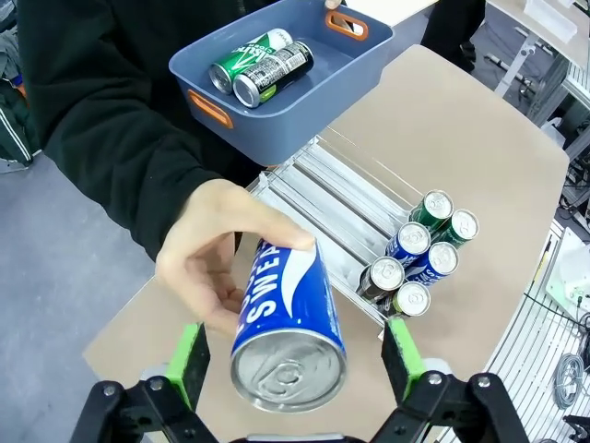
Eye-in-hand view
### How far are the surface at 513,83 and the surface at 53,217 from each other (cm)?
roughly 344.9 centimeters

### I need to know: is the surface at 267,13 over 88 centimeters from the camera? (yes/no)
no

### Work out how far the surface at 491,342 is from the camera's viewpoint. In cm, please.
roughly 54.5 centimeters

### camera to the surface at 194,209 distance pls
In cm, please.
roughly 23.1 centimeters

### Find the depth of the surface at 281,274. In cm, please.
roughly 19.8 centimeters

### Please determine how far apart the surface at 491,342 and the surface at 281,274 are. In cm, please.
roughly 56.3 centimeters

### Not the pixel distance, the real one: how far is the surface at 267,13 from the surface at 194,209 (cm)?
roughly 36.2 centimeters

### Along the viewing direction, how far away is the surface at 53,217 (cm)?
roughly 156.2 centimeters

